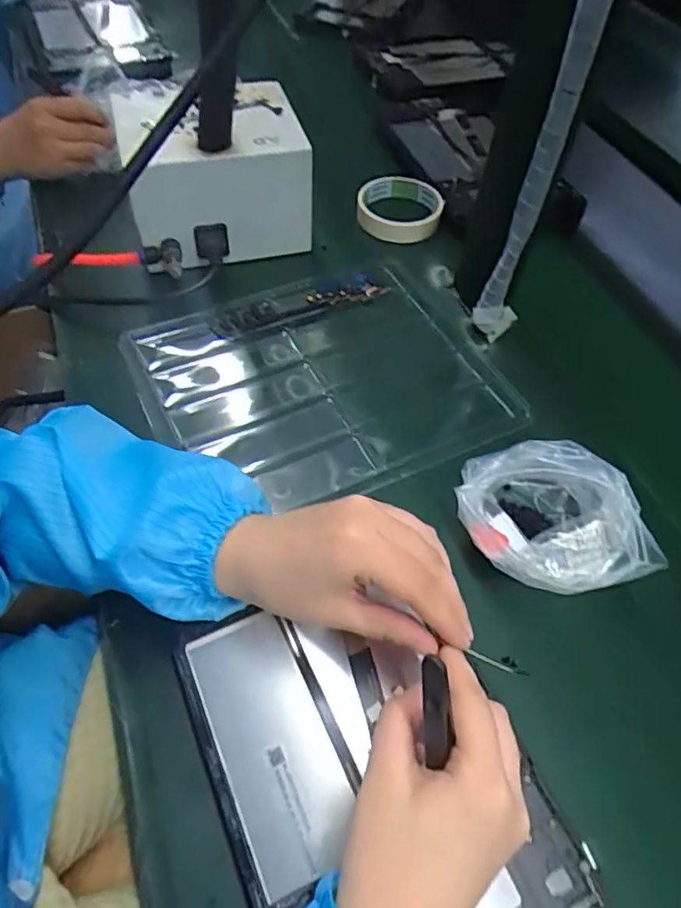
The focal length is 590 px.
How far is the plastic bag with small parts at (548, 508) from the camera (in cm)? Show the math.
Endpoints: (458, 517), (642, 517)
Real span: about 12.3 cm
Span in pixels = 642 - 458 = 184 px
Depth = focal length * real span / span in pixels = 590 * 12.3 / 184 = 39.4 cm
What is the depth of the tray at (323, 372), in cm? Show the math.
Endpoints: (157, 438), (470, 346)
Real span: about 27.3 cm
Span in pixels = sqrt((470 - 157)^2 + (438 - 346)^2) = 326 px
Depth = focal length * real span / span in pixels = 590 * 27.3 / 326 = 49.4 cm
